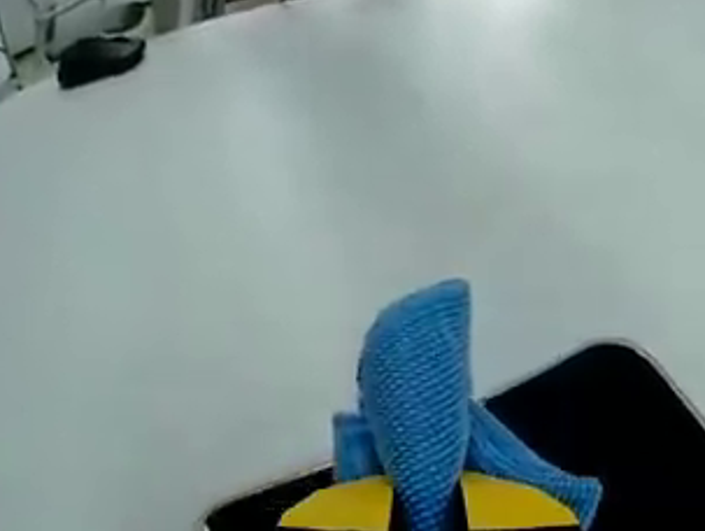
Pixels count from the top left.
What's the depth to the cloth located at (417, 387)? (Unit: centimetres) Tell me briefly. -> The depth of the cloth located at (417, 387) is 11.0 centimetres.
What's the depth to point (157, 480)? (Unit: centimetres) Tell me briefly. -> The depth of point (157, 480) is 14.0 centimetres.
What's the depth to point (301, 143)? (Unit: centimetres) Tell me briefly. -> The depth of point (301, 143) is 26.6 centimetres.
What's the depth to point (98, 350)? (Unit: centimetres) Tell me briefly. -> The depth of point (98, 350) is 17.9 centimetres.
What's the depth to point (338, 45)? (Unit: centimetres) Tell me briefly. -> The depth of point (338, 45) is 37.1 centimetres.
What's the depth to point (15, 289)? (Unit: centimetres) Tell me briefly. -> The depth of point (15, 289) is 21.1 centimetres.
